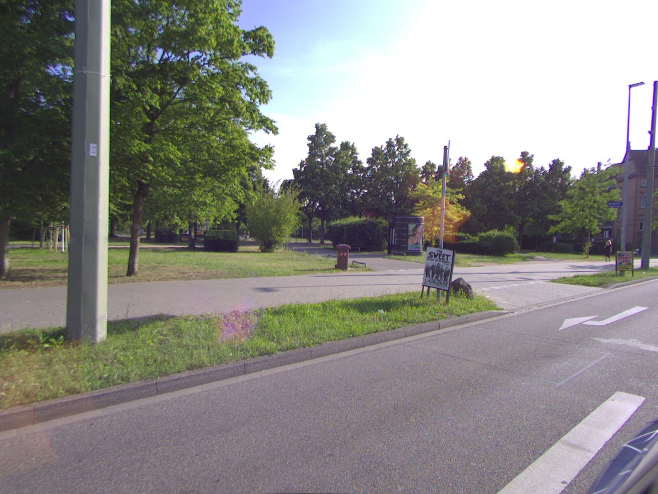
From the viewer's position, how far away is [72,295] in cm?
472

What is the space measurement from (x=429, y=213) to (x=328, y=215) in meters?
14.1

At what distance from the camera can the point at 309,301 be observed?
8294 mm

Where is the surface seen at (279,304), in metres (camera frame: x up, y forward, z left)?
(-0.98, 7.29, 0.90)

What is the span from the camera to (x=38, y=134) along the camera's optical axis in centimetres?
781

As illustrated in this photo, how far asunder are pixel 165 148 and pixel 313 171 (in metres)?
37.3

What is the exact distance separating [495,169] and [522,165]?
5074mm

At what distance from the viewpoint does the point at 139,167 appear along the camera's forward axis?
30.8ft

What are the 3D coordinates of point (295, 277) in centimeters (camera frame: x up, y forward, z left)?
(-85, 1187, 97)

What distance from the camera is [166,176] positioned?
35.2ft

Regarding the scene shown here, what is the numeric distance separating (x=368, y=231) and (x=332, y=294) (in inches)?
918

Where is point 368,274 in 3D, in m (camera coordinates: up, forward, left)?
(-0.89, 13.71, -1.30)

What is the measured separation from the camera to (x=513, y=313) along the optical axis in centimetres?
894

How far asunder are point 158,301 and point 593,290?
1331 cm

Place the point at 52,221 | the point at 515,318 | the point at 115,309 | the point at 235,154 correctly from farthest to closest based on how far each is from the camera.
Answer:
1. the point at 52,221
2. the point at 235,154
3. the point at 515,318
4. the point at 115,309

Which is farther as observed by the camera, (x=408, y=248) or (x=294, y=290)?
(x=408, y=248)

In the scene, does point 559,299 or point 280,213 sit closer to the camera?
point 559,299

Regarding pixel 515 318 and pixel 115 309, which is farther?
pixel 515 318

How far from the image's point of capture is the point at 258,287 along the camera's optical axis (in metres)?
9.57

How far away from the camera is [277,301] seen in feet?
25.9

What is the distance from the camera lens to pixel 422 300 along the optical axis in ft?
29.9

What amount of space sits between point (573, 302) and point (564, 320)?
3.02 metres

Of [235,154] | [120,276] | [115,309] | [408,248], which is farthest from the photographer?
[408,248]
